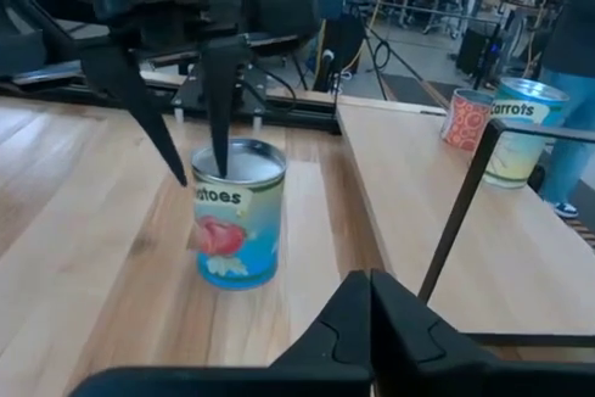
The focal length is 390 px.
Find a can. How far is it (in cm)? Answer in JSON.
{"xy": [237, 208], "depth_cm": 26.3}
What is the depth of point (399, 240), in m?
0.320
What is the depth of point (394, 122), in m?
0.541
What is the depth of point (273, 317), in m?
0.293
